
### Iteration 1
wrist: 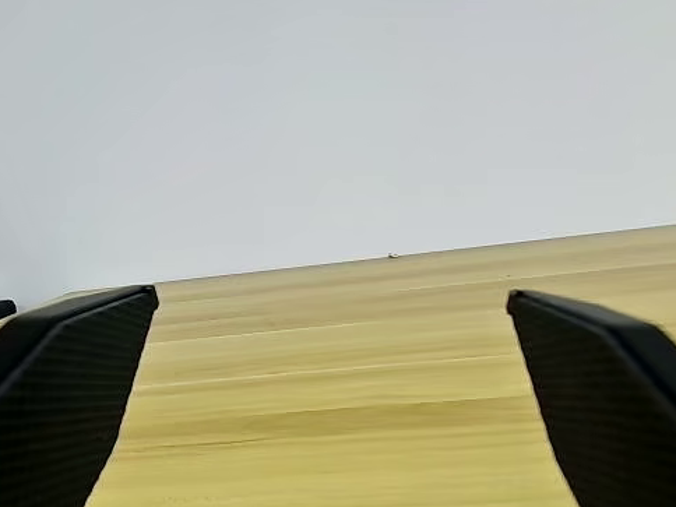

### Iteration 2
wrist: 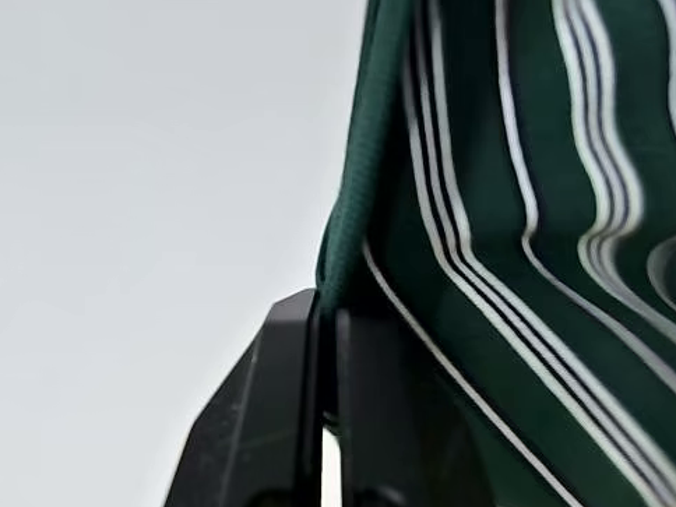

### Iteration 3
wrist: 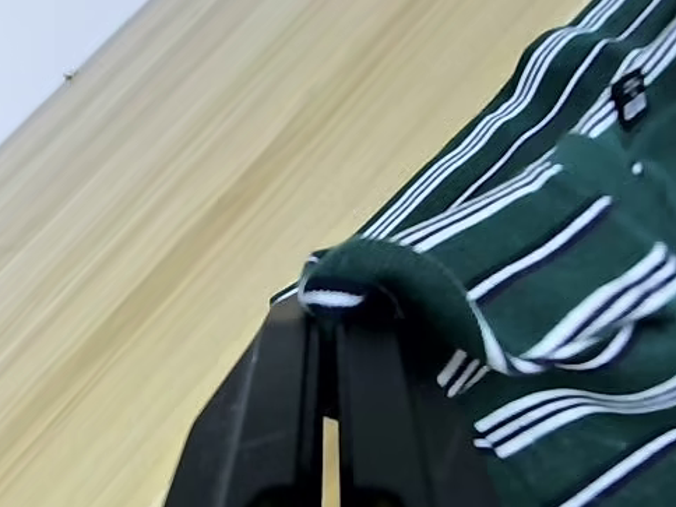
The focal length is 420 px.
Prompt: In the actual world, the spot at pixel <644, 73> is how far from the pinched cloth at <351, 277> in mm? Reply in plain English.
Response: 201 millimeters

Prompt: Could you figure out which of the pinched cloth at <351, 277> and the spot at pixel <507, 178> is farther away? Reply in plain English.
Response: The spot at pixel <507, 178> is further.

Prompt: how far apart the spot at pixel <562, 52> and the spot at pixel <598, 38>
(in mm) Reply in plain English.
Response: I get 20 millimeters.

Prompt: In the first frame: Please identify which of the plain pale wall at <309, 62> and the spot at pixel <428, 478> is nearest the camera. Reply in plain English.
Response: The spot at pixel <428, 478> is nearer.

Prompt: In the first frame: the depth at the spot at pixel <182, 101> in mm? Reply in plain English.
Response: It's roughly 702 millimeters from the lens.

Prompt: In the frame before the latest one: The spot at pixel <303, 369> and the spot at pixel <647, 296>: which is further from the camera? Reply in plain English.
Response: Probably the spot at pixel <647, 296>.

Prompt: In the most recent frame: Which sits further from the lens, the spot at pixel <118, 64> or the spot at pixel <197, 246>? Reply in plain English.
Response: It would be the spot at pixel <118, 64>.

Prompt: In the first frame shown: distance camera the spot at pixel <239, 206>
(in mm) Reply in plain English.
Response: It's 752 millimeters away.

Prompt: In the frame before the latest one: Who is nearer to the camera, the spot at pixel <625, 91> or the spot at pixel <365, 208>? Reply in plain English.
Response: The closer one is the spot at pixel <365, 208>.

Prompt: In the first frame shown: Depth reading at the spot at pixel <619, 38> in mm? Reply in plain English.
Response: Roughly 656 millimeters from the viewpoint.

